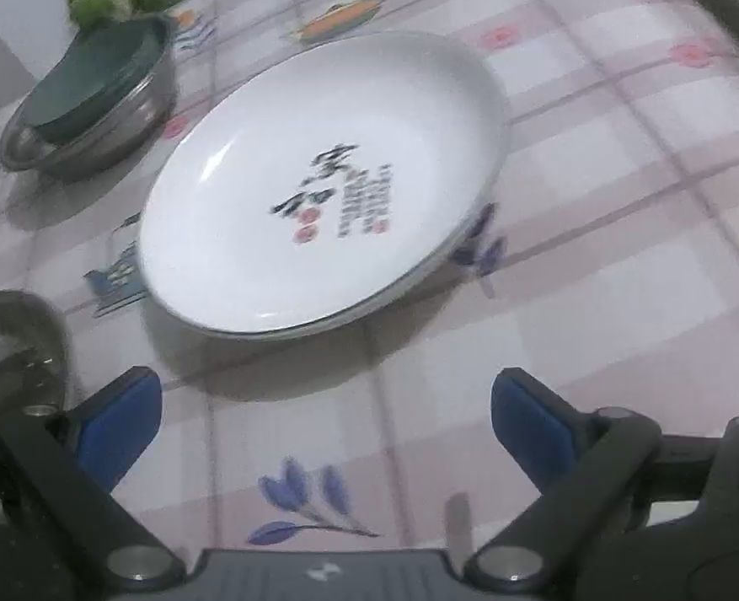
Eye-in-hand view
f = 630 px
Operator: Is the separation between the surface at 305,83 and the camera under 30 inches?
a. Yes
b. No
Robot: a
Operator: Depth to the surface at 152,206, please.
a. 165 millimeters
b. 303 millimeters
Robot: b
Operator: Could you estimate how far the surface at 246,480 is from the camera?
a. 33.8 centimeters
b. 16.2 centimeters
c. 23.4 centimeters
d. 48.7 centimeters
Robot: c
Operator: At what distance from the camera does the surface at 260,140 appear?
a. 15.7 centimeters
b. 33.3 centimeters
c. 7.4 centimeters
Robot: b
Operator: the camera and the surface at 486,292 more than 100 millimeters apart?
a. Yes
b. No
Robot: a
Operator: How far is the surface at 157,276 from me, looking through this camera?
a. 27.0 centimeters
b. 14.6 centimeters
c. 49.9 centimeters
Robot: a
